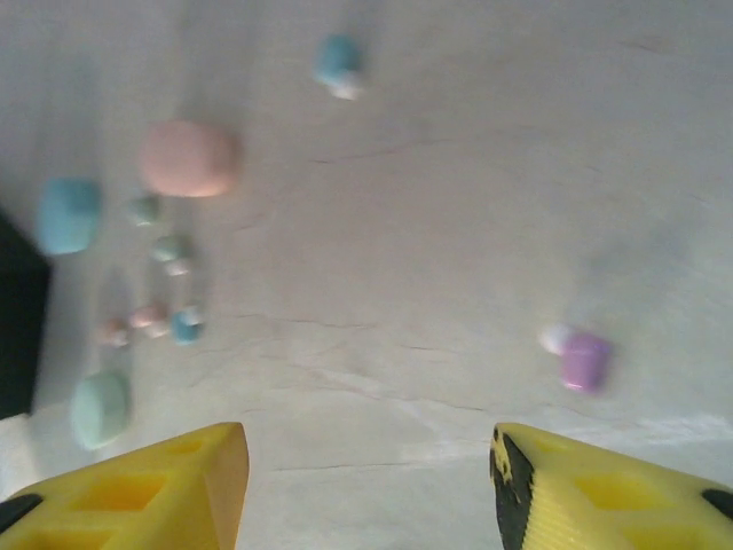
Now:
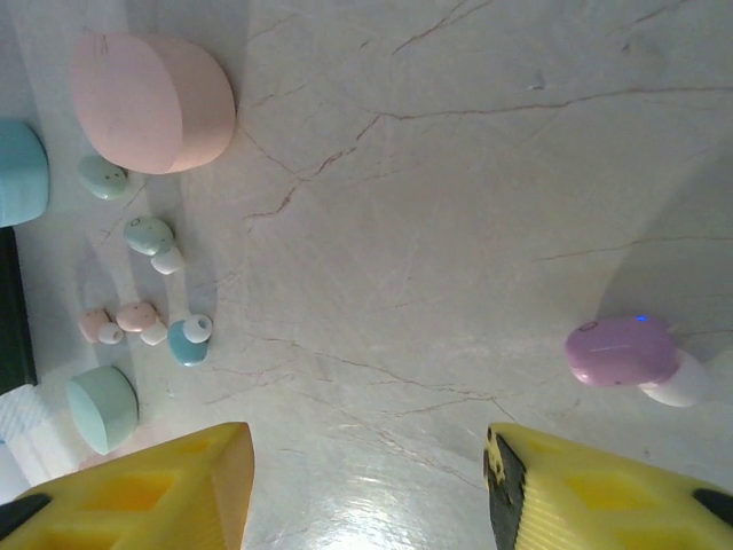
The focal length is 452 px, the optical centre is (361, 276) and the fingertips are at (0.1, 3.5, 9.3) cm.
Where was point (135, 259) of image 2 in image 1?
[152, 270]
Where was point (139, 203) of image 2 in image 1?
[165, 227]
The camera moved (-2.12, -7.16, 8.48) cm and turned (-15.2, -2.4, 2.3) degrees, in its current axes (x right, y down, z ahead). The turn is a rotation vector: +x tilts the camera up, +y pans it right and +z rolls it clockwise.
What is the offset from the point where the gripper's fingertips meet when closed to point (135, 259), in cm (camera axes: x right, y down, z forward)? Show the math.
Same point in image 1: (152, 270)
Lens distortion: small
Without the rotation = (152, 270) rotated by (15.2, 2.4, -2.3) degrees = (165, 156)
Parallax in y = 156 - 259 = -103 px
Pixels from centre = 156 - 276 = -120 px
Depth = (focal length * move down - pixels from centre * move ahead) / parallax = (452 * (-7.16) - (-120) * 8.48) / (-103) = (-3236.32 - (-1017.6)) / (-103) = -2218.72 / (-103) = 21.5 cm
Right of the camera = (x - centre x) * depth / focal length = (135 - 361) * 21.5 / 452 = -10.8 cm
Down from the camera = (y - centre y) * depth / focal length = (259 - 276) * 21.5 / 452 = -0.8 cm
Offset = (right, down, depth) - fingertips = (-10.8, -0.8, 21.5) - (0.1, 3.5, 9.3) = (-10.9, -4.3, 12.2) cm
Would the fingertips close on that exact spot? no
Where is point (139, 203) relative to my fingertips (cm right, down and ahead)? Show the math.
Same point in image 1: (165, 227)
Lens distortion: small
Without the rotation = (165, 227) rotated by (15.2, 2.4, -2.3) degrees = (171, 109)
Parallax in y = 109 - 203 = -94 px
Pixels from centre = 109 - 276 = -167 px
Depth = (focal length * move down - pixels from centre * move ahead) / parallax = (452 * (-7.16) - (-167) * 8.48) / (-94) = (-3236.32 - (-1416.16)) / (-94) = -1820.16 / (-94) = 19.4 cm
Right of the camera = (x - centre x) * depth / focal length = (139 - 361) * 19.4 / 452 = -9.5 cm
Down from the camera = (y - centre y) * depth / focal length = (203 - 276) * 19.4 / 452 = -3.1 cm
Offset = (right, down, depth) - fingertips = (-9.5, -3.1, 19.4) - (0.1, 3.5, 9.3) = (-9.6, -6.6, 10.1) cm
Would the fingertips close on that exact spot? no
